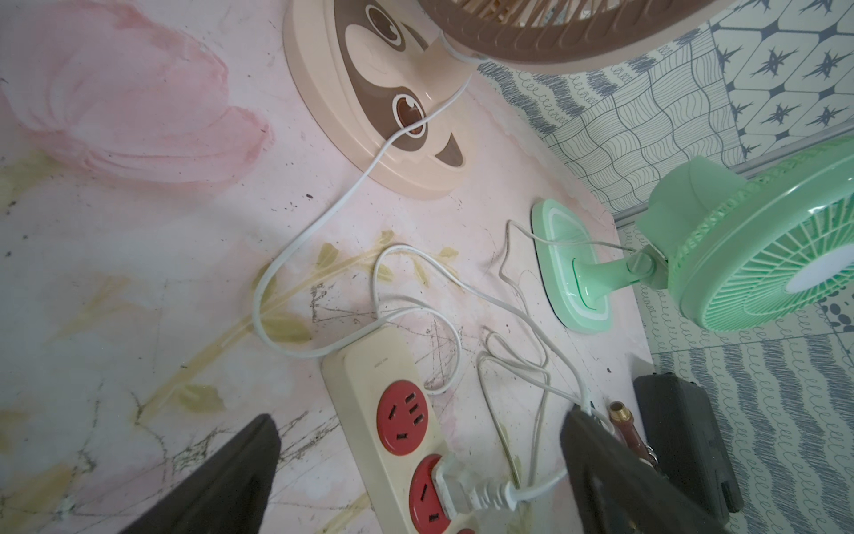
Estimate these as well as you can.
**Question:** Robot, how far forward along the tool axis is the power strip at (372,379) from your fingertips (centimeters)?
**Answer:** 6.2 cm

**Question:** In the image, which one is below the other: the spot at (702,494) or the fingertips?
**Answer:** The spot at (702,494)

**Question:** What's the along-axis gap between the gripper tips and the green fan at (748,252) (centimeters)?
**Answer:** 17.4 cm

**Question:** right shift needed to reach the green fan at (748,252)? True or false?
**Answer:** True

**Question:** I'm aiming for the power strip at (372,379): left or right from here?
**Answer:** Left

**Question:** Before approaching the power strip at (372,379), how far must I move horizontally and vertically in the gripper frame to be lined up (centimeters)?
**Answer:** Left by 2.8 cm / down by 4.6 cm

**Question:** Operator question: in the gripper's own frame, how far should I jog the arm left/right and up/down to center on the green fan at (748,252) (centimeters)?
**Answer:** Right by 28.8 cm / down by 2.5 cm

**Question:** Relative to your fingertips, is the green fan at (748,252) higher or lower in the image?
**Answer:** Higher

